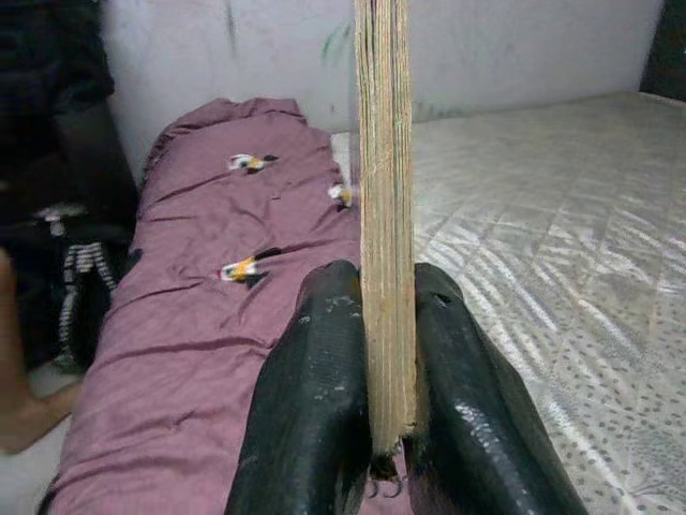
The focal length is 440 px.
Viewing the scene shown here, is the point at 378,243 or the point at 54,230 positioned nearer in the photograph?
the point at 378,243

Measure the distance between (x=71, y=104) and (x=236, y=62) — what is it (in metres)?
0.499

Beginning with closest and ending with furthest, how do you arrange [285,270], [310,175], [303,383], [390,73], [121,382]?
[303,383]
[390,73]
[121,382]
[285,270]
[310,175]

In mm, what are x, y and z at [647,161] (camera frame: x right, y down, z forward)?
(744, -236, 1068)

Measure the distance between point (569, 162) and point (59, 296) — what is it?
130.3 centimetres

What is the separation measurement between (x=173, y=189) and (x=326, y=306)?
3.444 ft

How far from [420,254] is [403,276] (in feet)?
2.417

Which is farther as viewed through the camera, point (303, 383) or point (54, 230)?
point (54, 230)

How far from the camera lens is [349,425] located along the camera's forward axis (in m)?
0.057

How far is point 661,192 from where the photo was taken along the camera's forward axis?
0.927 meters

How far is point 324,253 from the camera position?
0.769 m

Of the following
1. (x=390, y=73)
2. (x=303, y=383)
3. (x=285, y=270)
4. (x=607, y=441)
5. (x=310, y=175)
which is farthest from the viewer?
(x=310, y=175)

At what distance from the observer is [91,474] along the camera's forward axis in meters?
0.467

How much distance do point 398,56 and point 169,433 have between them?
0.517m

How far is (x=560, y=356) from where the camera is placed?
0.572 meters

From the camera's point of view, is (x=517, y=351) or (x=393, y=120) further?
(x=517, y=351)

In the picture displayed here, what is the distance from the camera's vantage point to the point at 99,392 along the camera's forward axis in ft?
1.855

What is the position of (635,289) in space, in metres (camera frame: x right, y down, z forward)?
(0.449, 0.050, 0.673)

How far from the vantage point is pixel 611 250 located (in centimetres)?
76.2

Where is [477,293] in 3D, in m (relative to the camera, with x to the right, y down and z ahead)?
(0.208, 0.058, 0.691)

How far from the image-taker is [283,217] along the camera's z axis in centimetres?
89.9

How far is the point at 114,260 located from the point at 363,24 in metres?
1.119

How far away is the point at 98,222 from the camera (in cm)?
105.7
